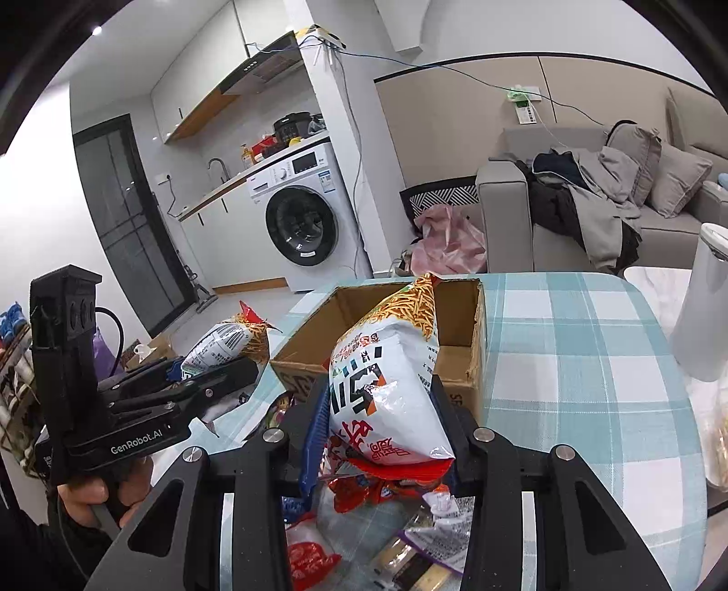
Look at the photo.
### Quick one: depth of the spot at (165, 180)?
Its depth is about 2.1 m.

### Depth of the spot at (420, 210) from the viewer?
Somewhere near 2.0 m.

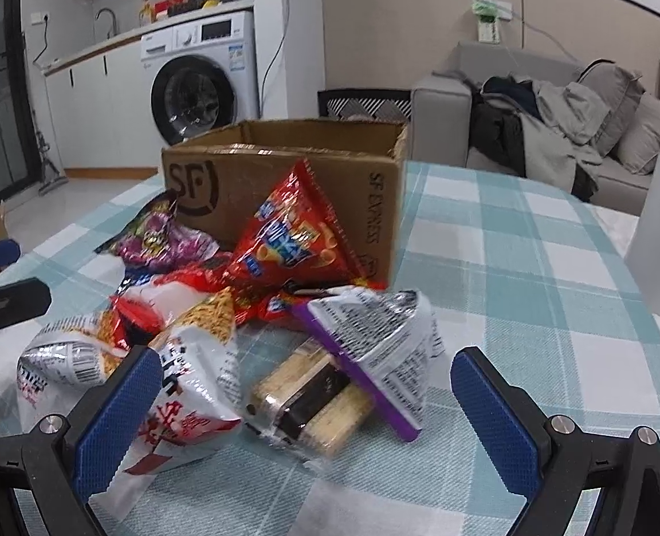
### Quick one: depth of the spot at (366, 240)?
Its depth is about 0.3 m.

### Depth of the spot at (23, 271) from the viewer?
Somewhere near 0.3 m.

